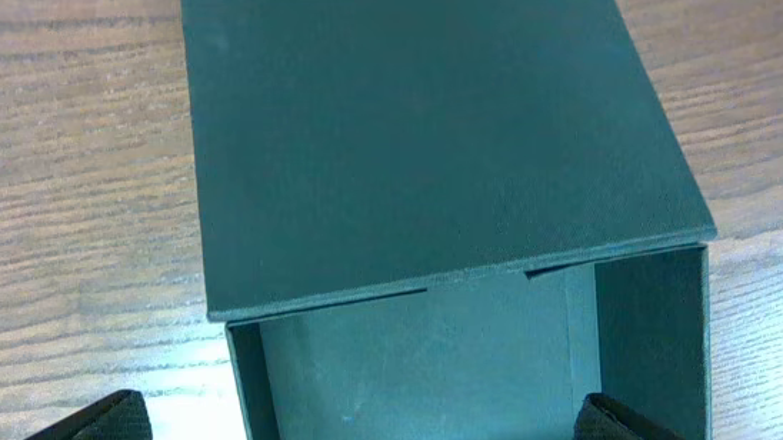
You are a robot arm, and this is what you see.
Along the gripper's pointing direction, the box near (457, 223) lies ahead of the fingertips by 9.4 cm.
To bring the tool in line with the box, nudge it right.
